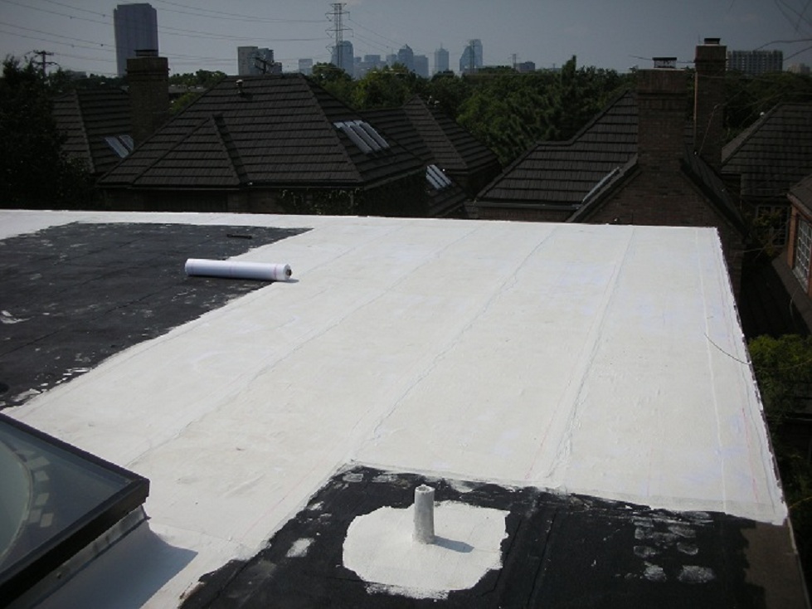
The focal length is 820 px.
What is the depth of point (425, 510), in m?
3.00
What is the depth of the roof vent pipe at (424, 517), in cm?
303.3
